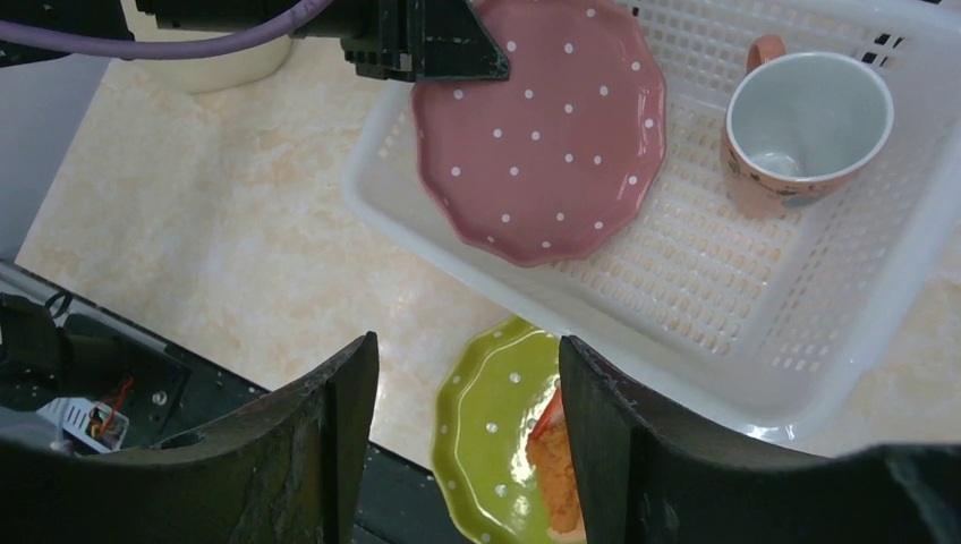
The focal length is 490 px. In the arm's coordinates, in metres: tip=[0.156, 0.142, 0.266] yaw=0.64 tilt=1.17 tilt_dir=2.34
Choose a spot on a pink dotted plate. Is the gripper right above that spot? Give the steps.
Pink dotted plate: pixel (542, 142)
Where the gripper would land: (573, 388)
Error right in the picture ≈ -0.003 m
Error up in the picture ≈ 0.170 m
Picture right, in the arm's axes = (cos(yaw), sin(yaw)) = (cos(0.64), sin(0.64)) = (0.802, 0.597)
Picture up, in the arm's axes = (-sin(yaw), cos(yaw)) = (-0.597, 0.802)
Move = error right × picture right + error up × picture up = -0.003 × (0.802, 0.597) + 0.170 × (-0.597, 0.802) = (-0.104, 0.135) m
New position = tip + move = (0.156, 0.142) + (-0.104, 0.135) = (0.052, 0.277) m
Distance to move = √((-0.104)² + 0.135²) = 0.170 m
Lined up (within 0.02 m)? 0.170 ≥ 0.02, so no
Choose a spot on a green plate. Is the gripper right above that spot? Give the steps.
Green plate: pixel (499, 388)
Where the gripper would land: (573, 388)
Error right in the picture ≈ -0.058 m
Error up in the picture ≈ 0.001 m
Picture right, in the arm's axes = (cos(yaw), sin(yaw)) = (cos(0.64), sin(0.64)) = (0.802, 0.597)
Picture up, in the arm's axes = (-sin(yaw), cos(yaw)) = (-0.597, 0.802)
Move = error right × picture right + error up × picture up = -0.058 × (0.802, 0.597) + 0.001 × (-0.597, 0.802) = (-0.047, -0.034) m
New position = tip + move = (0.156, 0.142) + (-0.047, -0.034) = (0.109, 0.108) m
Distance to move = √((-0.047)² + (-0.034)²) = 0.058 m
Lined up (within 0.02 m)? 0.058 ≥ 0.02, so no
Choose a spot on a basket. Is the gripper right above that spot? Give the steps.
Basket: pixel (739, 308)
Where the gripper would land: (573, 388)
Error right in the picture ≈ 0.125 m
Error up in the picture ≈ 0.054 m
Picture right, in the arm's axes = (cos(yaw), sin(yaw)) = (cos(0.64), sin(0.64)) = (0.802, 0.597)
Picture up, in the arm's axes = (-sin(yaw), cos(yaw)) = (-0.597, 0.802)
Move = error right × picture right + error up × picture up = 0.125 × (0.802, 0.597) + 0.054 × (-0.597, 0.802) = (0.068, 0.118) m
New position = tip + move = (0.156, 0.142) + (0.068, 0.118) = (0.224, 0.260) m
Distance to move = √(0.068² + 0.118²) = 0.136 m
Lined up (within 0.02 m)? 0.136 ≥ 0.02, so no
